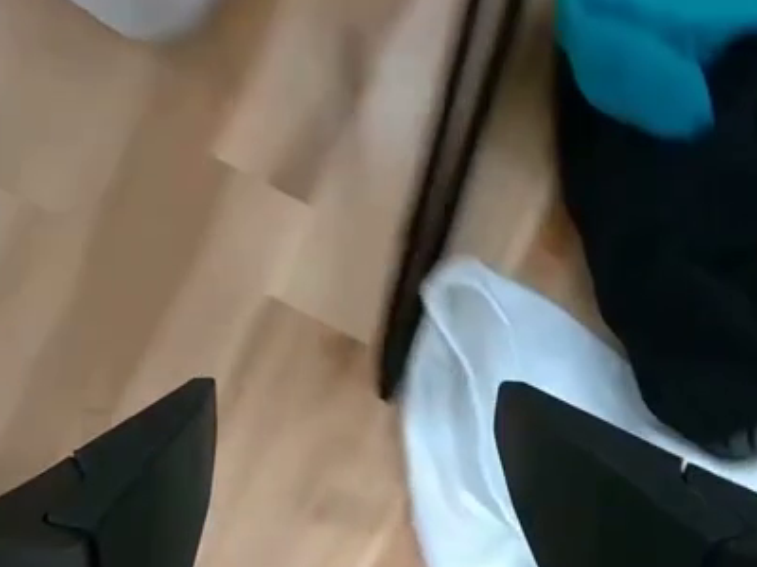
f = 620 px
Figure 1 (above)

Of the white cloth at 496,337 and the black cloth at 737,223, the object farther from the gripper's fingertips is the black cloth.
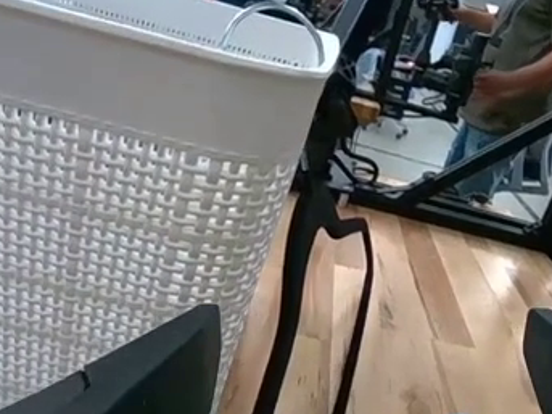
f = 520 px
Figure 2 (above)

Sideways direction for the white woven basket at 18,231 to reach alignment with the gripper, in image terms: right.
